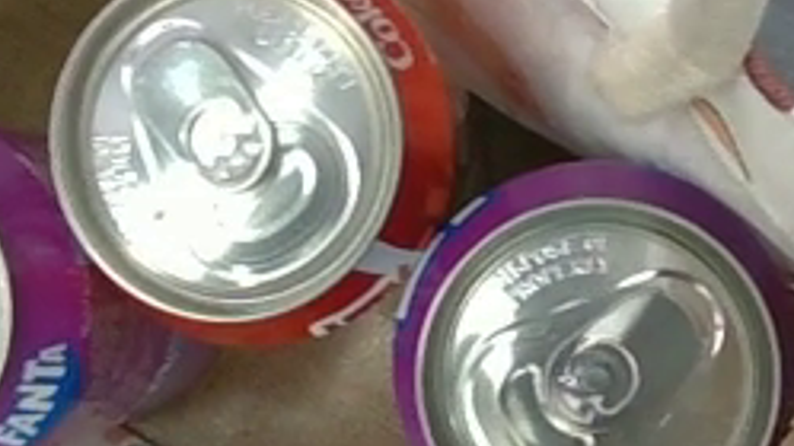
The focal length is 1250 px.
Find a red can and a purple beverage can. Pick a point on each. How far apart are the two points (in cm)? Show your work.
Red can: at (256, 113), depth ≈ 18.4 cm
Purple beverage can: at (597, 332), depth ≈ 18.3 cm
Gap in the image plane ≈ 6.0 cm
Depth gap = 18.4 − 18.3 = 0.1 cm
Straight-line distance = √(gap in the image plane² + depth gap²) = √(6.0² + 0.1²) = 6.0 cm
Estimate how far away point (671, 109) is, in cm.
16.3
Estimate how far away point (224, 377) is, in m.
0.306
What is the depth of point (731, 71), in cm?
14.3
